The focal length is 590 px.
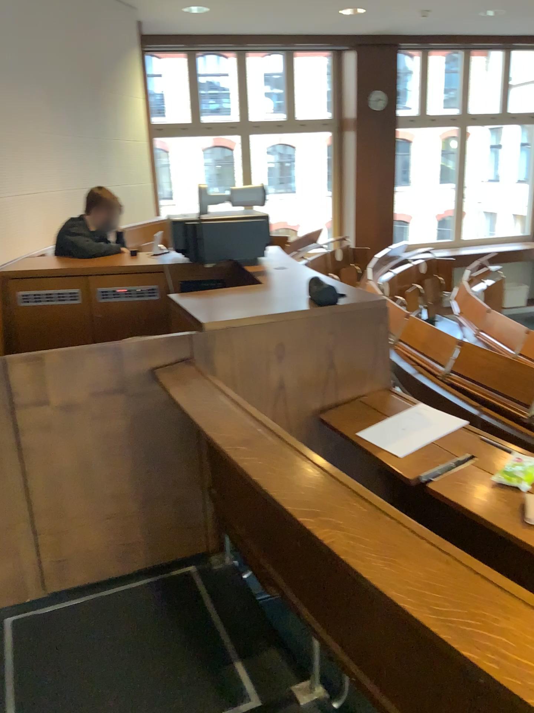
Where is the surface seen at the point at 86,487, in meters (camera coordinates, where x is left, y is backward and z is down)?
(0.60, -1.97, 0.46)

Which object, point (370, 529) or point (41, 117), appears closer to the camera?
point (370, 529)

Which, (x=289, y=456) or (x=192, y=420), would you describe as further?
(x=192, y=420)

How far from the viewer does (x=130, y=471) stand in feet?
6.61

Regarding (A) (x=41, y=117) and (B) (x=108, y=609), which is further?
(A) (x=41, y=117)

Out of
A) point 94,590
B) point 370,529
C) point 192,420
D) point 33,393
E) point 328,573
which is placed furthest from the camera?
point 94,590

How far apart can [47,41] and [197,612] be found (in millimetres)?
3859

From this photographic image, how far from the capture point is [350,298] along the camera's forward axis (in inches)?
86.3

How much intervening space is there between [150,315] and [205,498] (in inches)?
56.6

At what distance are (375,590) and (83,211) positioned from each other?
3.46m

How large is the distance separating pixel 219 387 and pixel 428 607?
963 mm

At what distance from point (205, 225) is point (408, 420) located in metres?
1.64

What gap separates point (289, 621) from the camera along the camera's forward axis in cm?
223

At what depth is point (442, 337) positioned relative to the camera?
3.18 m

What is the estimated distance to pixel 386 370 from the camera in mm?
2340

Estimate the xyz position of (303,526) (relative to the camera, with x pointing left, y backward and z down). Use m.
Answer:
(-0.07, -1.06, 0.32)

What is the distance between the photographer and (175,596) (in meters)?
1.99

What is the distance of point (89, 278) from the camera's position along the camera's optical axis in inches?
129

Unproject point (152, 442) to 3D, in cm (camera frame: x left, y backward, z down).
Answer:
(38, -202, 32)

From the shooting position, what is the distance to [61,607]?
6.41ft

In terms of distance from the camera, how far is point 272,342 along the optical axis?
2.07 m

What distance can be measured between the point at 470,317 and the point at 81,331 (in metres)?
2.74

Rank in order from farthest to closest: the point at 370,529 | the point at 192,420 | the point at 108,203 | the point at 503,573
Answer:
the point at 108,203, the point at 503,573, the point at 192,420, the point at 370,529
